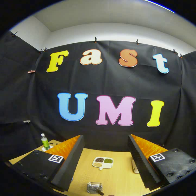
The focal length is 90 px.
range delta the green bottle @ (45, 142) minus the white divided dish @ (102, 162) (cm) ... 8.7
the spot at (157, 110) depth from viewpoint (cm) ... 72.5
the spot at (165, 125) depth value (cm) ... 69.9
the spot at (150, 75) depth (from camera) (cm) ... 74.2
the spot at (140, 95) camera distance (cm) ... 75.6
